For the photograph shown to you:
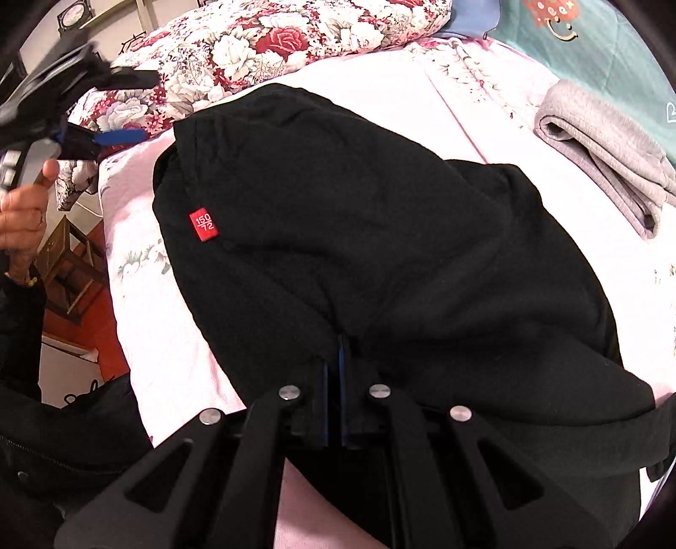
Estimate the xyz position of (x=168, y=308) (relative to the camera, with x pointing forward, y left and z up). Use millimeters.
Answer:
(152, 115, -22)

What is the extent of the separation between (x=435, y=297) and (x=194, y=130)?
0.708 ft

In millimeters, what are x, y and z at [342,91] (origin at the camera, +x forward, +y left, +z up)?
(283, -10, 246)

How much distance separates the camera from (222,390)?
5.02 inches

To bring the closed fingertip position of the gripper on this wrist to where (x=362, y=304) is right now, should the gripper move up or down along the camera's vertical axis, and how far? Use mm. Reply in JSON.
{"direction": "up", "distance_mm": 23}

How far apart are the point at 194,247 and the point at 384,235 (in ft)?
0.370

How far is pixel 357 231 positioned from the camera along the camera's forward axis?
0.452 ft

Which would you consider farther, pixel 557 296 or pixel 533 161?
pixel 533 161

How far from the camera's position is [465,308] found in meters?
0.118

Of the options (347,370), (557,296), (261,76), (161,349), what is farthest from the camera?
(261,76)

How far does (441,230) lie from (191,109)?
0.366 metres

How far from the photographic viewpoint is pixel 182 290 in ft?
0.448

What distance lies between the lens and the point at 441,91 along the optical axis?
269 millimetres

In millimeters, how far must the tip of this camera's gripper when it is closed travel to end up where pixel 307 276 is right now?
40

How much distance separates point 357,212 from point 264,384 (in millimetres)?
102

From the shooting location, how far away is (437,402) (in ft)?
0.346

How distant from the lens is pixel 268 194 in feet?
0.485

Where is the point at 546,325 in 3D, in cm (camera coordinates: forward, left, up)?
(11.2, -12.3, -2.8)

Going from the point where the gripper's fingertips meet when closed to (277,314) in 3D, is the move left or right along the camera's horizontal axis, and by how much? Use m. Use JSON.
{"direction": "left", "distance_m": 0.029}

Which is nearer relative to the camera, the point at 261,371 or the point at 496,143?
the point at 261,371

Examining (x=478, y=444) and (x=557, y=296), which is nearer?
(x=478, y=444)

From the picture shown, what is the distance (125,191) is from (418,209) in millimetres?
299

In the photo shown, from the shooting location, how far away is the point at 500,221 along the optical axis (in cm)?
13.6

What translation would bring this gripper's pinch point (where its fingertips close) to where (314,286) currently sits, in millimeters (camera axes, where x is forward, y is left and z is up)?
(3, 12, 32)

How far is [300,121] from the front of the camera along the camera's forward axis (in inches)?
6.58

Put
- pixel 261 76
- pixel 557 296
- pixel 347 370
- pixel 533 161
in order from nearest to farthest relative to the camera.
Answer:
pixel 347 370 → pixel 557 296 → pixel 533 161 → pixel 261 76

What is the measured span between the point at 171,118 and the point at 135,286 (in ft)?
0.871
